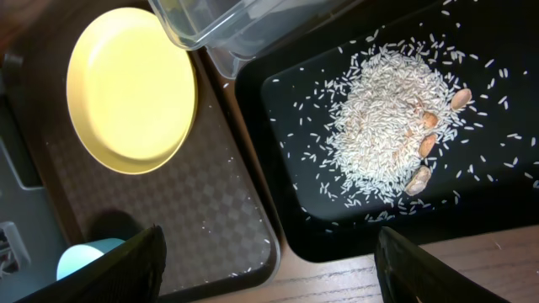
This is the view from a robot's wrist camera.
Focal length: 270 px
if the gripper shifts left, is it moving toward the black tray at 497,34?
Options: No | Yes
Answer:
No
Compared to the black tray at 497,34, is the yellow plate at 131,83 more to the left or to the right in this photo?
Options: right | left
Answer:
left
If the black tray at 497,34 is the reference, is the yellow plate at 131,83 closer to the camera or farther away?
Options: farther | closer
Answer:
farther
